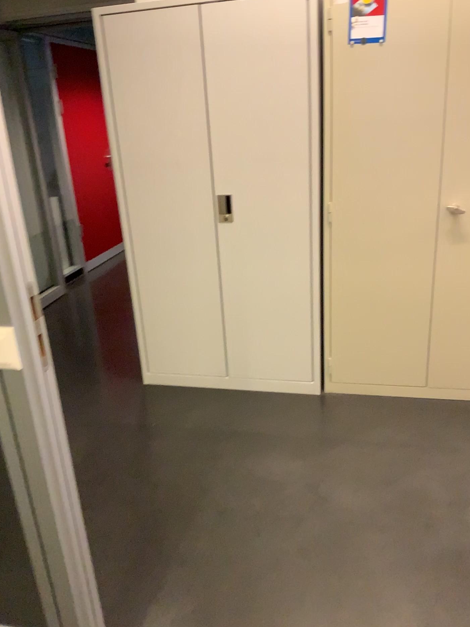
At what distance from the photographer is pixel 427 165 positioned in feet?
7.67

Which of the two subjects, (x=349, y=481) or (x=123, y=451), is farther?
(x=123, y=451)

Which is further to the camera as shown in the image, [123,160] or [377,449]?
[123,160]

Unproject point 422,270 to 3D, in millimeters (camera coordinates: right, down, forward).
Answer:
(876, -200, 2509)

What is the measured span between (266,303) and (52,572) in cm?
162

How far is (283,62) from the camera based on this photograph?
230 centimetres

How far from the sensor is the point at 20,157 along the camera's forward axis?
425 cm

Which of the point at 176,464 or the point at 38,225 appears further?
the point at 38,225

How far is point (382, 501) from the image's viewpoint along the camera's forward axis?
2.04 meters

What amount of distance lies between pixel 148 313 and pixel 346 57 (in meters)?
1.55

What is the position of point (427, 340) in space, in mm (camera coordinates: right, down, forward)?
(941, 135, 2629)

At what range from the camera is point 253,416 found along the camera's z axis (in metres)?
2.67

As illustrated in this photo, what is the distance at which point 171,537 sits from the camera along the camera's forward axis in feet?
6.33

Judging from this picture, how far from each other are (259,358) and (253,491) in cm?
84

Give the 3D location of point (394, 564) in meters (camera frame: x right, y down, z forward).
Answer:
(0.52, 0.82, 1.76)

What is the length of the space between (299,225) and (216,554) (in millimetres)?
1469

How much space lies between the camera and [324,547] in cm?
185

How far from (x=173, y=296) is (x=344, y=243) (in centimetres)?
92

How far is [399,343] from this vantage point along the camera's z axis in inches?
105

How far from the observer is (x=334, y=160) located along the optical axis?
241 cm

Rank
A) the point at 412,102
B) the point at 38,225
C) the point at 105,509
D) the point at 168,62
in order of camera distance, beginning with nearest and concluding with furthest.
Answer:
the point at 105,509, the point at 412,102, the point at 168,62, the point at 38,225

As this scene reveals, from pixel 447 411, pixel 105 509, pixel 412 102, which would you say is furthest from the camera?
pixel 447 411

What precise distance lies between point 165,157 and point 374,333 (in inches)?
52.4
